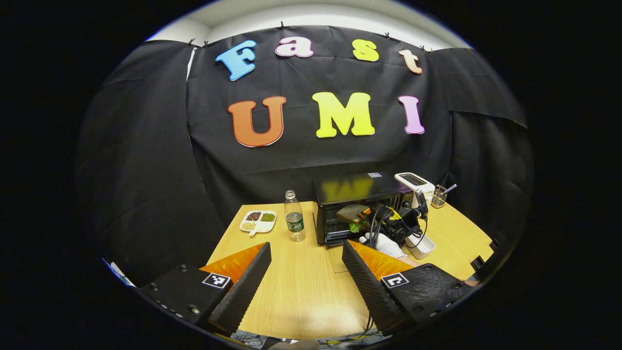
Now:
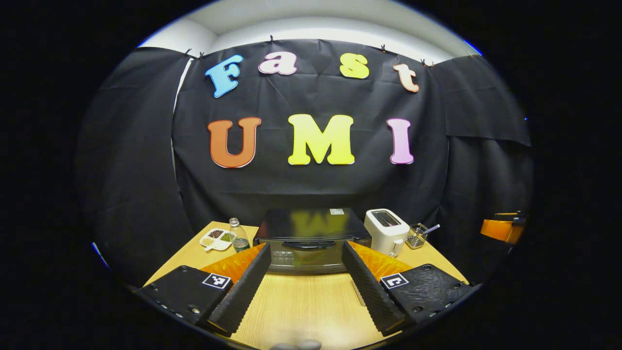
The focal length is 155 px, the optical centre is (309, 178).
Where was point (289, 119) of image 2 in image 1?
[313, 97]
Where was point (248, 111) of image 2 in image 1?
[271, 91]
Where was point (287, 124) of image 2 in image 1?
[311, 101]
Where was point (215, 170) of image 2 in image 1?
[242, 151]
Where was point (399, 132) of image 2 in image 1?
[410, 107]
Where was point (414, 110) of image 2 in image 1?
[420, 89]
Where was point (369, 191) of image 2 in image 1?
[390, 158]
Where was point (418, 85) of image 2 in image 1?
[421, 68]
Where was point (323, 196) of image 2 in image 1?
[350, 164]
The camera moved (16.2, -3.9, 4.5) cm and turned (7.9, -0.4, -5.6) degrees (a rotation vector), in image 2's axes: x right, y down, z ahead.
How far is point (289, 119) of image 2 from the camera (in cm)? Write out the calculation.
Match in image 1: (313, 97)
Lens distortion: too large to triangulate
Depth ≈ 69.1 cm
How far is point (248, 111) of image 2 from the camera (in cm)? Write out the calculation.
Match in image 1: (271, 91)
Lens distortion: too large to triangulate
Depth ≈ 66.4 cm
